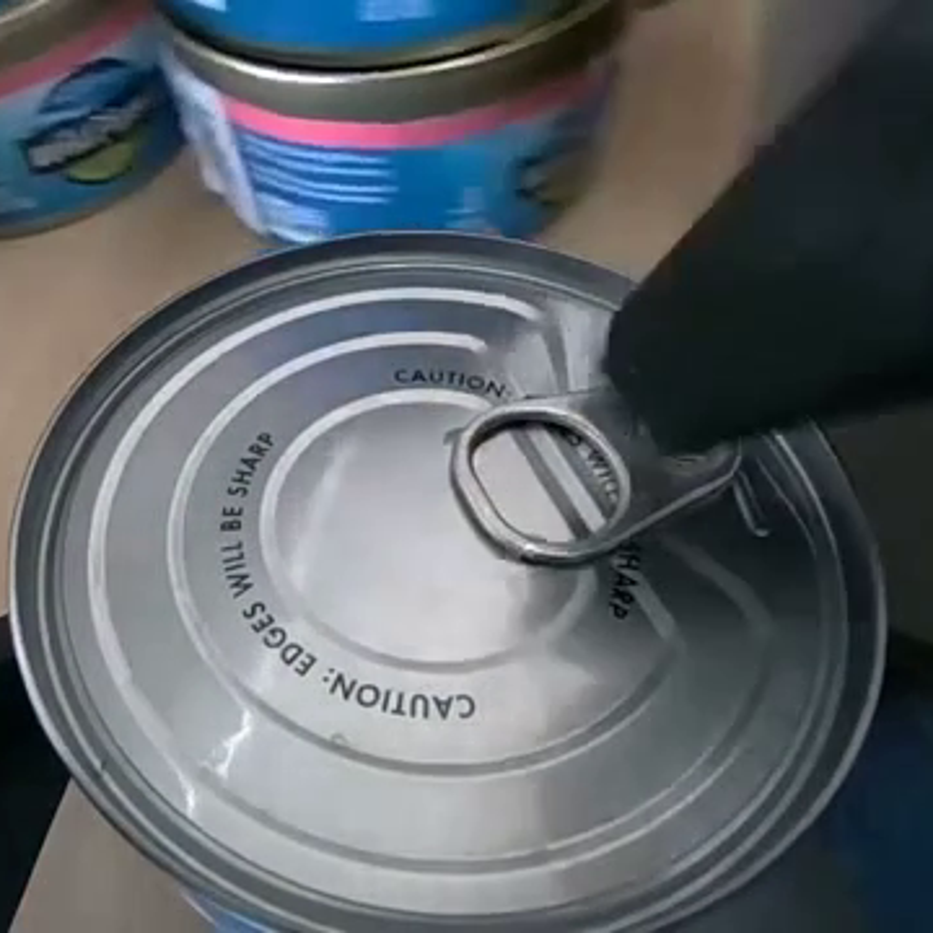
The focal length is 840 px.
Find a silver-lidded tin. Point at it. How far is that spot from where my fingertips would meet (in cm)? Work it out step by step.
Where the fingertips would meet: at (424, 621), depth ≈ 11.0 cm
Silver-lidded tin: at (415, 597), depth ≈ 8.0 cm
Ahead = object depth − fingertip depth = 8.0 − 11.0 = -3.0 cm
Right of the fingertips ≈ -0.4 cm
Down from the fingertips ≈ -0.7 cm
Distance = √(ahead² + right² + down²) = √((-3.0)² + (-0.4)² + (-0.7)²) = 3.1 cm
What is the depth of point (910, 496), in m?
0.13
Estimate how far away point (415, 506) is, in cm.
8.4
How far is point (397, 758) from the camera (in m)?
0.07
